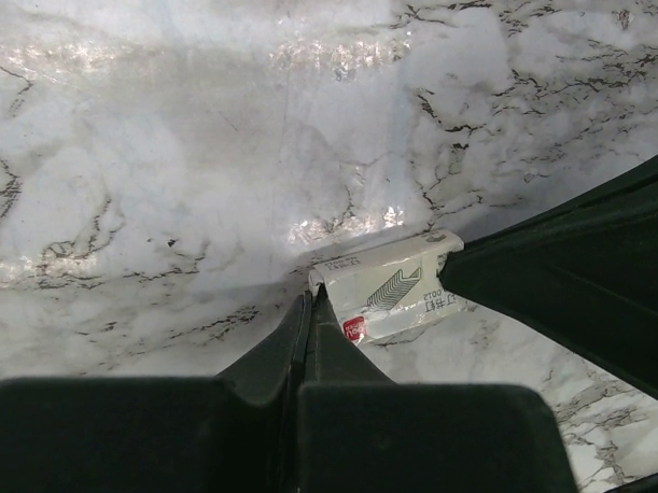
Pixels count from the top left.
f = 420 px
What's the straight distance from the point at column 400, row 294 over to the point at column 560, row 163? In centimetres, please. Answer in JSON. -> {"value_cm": 9.2}
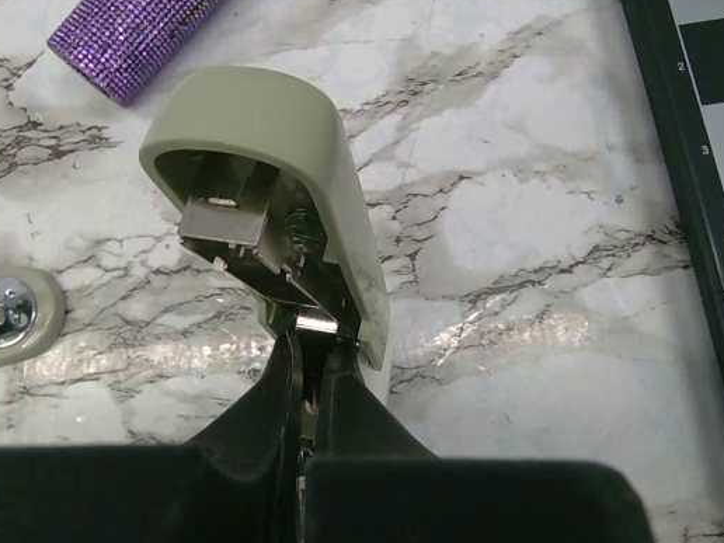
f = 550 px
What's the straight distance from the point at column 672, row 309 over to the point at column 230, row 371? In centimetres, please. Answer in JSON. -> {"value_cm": 17.7}
